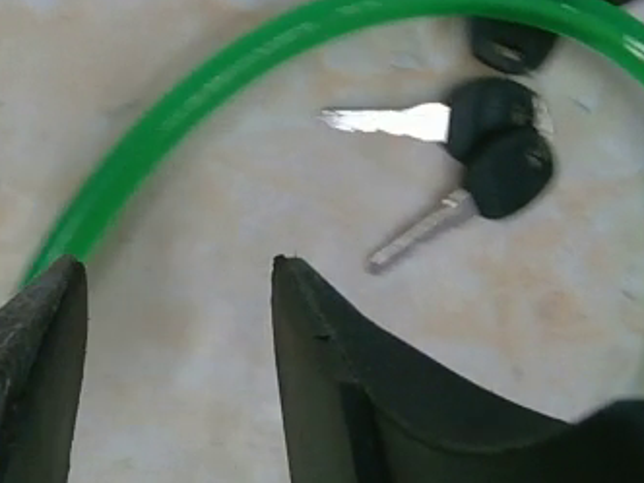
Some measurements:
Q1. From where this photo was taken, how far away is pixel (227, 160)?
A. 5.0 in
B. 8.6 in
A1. B. 8.6 in

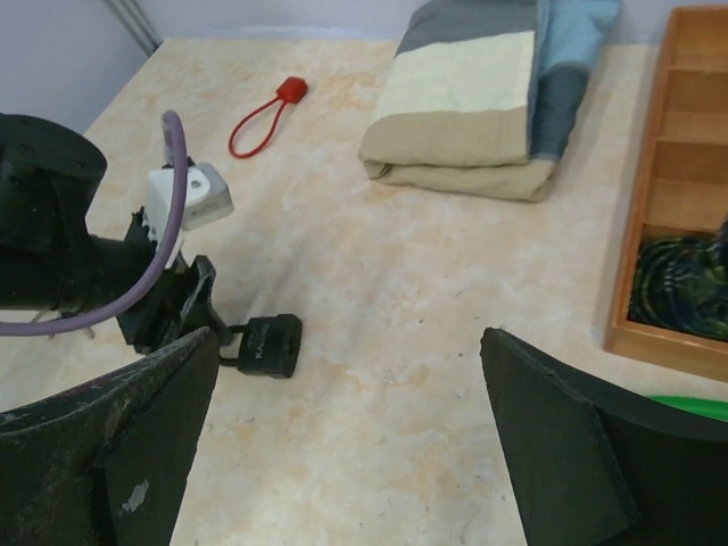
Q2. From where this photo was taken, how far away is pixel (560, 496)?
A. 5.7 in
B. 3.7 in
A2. B. 3.7 in

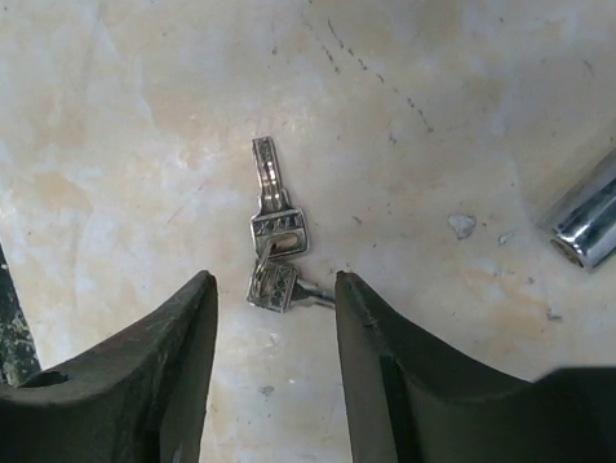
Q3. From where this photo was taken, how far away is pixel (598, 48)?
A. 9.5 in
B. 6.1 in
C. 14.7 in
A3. B. 6.1 in

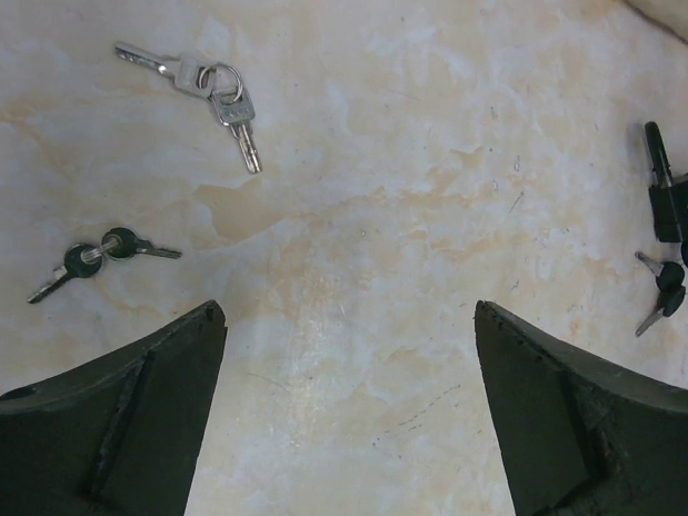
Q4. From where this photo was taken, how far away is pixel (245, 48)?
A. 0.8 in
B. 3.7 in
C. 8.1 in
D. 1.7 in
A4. C. 8.1 in

